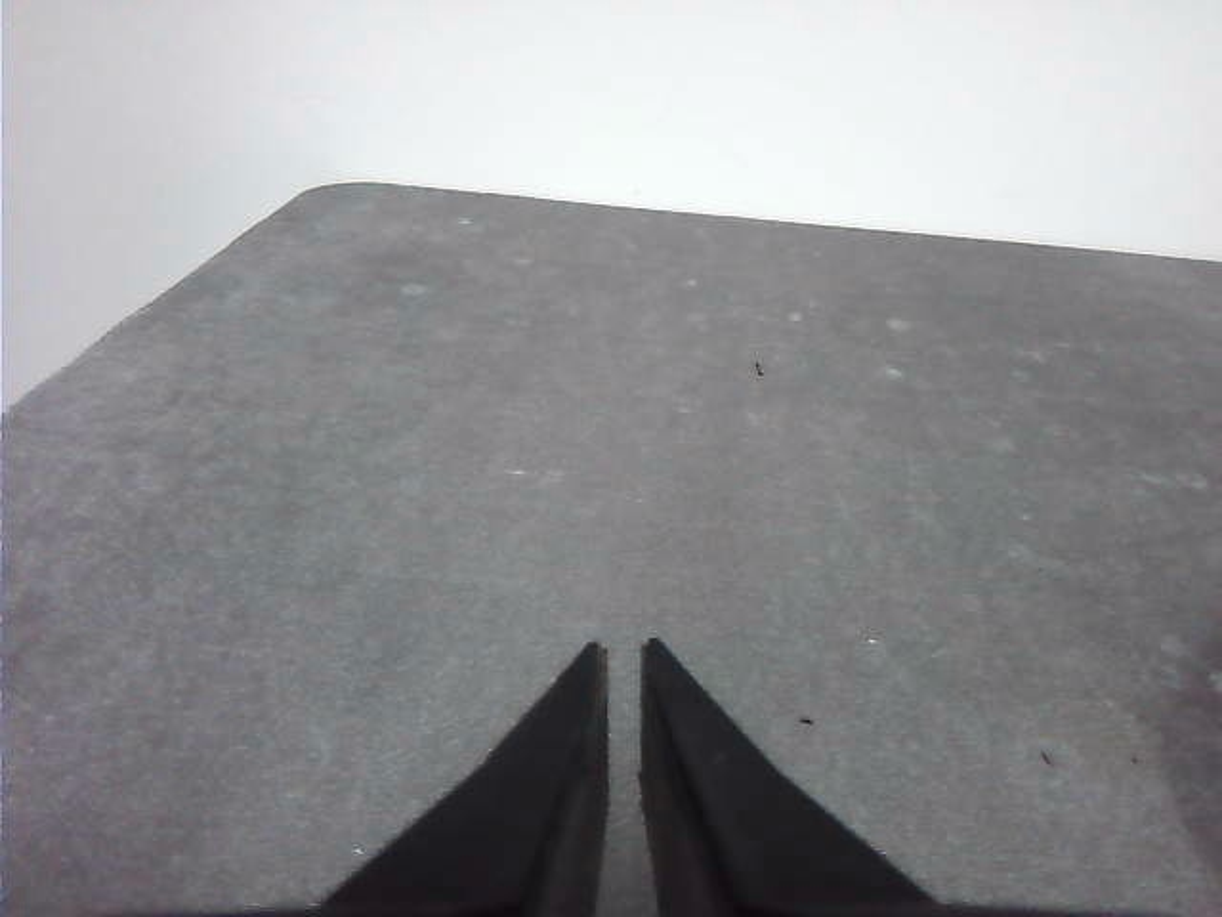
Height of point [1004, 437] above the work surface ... 0.0 inches
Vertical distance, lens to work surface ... 8.3 inches
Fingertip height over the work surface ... 4.7 inches
